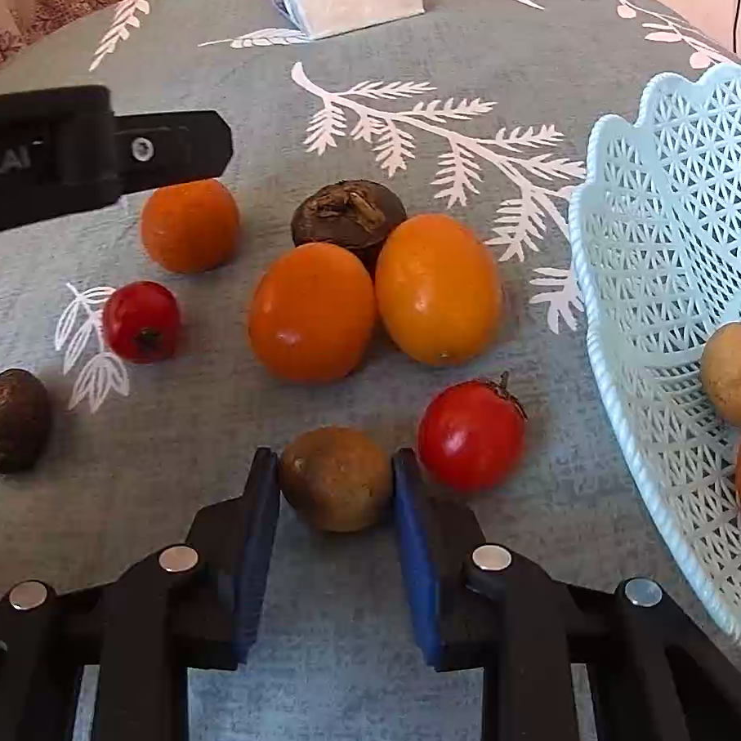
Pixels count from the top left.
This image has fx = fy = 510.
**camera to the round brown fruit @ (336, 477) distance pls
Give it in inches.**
Around 4.4 in

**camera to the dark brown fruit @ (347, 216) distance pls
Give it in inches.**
Around 6.5 in

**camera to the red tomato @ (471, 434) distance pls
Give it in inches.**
Around 4.5 in

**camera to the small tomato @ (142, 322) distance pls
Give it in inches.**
Around 6.1 in

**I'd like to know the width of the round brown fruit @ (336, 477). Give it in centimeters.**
Around 2.5 cm

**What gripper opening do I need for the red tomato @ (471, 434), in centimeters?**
Around 2.8 cm

